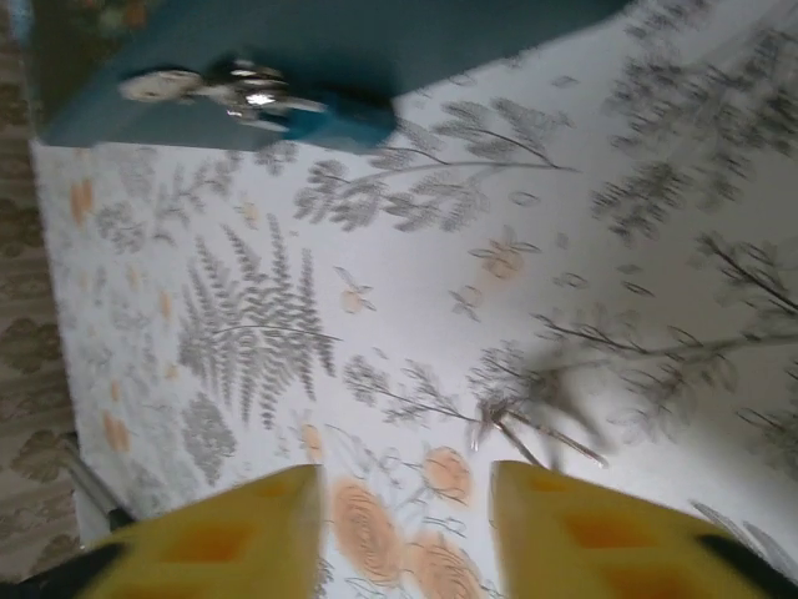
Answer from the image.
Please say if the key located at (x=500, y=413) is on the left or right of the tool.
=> right
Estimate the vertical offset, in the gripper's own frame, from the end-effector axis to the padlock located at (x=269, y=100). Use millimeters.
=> 66 up
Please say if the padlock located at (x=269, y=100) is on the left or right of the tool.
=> left
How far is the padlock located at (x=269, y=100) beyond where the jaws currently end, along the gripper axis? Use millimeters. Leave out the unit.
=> 60
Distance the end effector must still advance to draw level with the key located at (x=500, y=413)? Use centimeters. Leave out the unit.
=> 3.8
